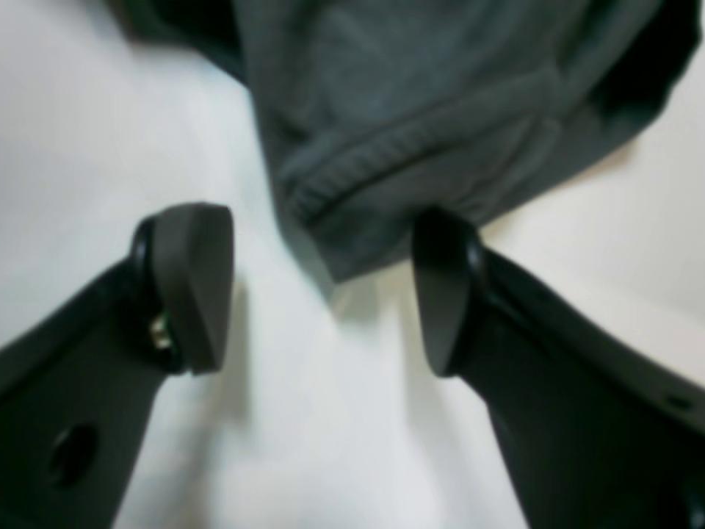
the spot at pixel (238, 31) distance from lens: 0.134 metres
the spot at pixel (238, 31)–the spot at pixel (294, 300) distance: 0.095 metres
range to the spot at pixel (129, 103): 0.130 metres
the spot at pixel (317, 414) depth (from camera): 0.155 metres
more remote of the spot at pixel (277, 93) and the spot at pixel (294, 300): the spot at pixel (294, 300)
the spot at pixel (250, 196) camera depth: 0.141 metres
